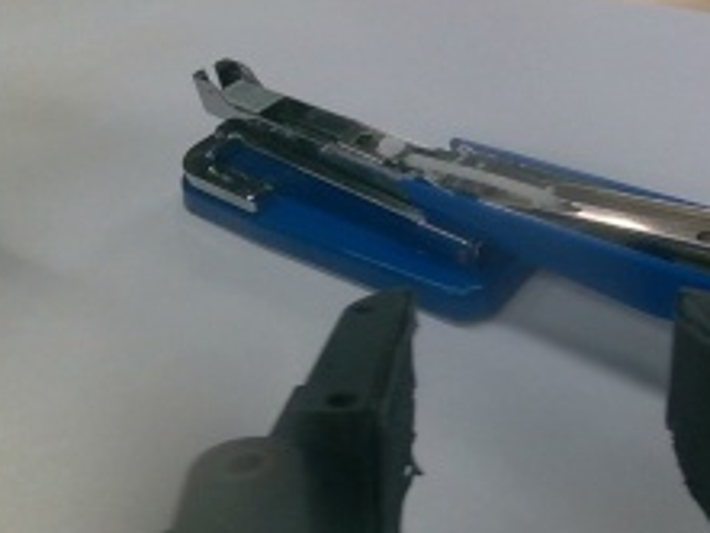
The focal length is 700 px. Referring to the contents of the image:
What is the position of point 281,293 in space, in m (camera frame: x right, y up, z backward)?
(-0.021, -0.008, -0.215)

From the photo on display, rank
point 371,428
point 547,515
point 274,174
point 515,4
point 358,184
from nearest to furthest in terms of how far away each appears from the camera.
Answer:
point 371,428
point 547,515
point 358,184
point 274,174
point 515,4

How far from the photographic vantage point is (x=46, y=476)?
184 millimetres

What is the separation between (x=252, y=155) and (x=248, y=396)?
0.288 ft

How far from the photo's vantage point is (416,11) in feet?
1.175

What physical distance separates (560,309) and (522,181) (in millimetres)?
37

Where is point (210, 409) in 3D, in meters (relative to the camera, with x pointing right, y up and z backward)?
(-0.036, -0.037, -0.188)

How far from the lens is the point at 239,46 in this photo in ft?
1.202

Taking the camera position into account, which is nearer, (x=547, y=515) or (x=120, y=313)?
(x=547, y=515)

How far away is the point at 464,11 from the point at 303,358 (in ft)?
0.742

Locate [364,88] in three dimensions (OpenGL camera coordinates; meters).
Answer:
(0.005, 0.076, -0.307)

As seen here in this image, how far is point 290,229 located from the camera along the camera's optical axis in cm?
22.3

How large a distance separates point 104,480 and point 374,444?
4.96 inches

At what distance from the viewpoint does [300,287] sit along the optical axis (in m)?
0.216

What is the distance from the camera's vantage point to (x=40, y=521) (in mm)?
174

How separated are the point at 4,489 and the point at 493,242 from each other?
134 millimetres

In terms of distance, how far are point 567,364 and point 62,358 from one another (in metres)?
0.144

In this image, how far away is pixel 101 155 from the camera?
0.307 metres

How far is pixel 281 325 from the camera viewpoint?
20.5cm

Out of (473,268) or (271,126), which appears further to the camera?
(271,126)

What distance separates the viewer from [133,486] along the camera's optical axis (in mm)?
175

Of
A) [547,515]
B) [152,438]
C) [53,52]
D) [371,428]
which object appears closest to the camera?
[371,428]

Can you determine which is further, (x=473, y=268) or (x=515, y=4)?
(x=515, y=4)
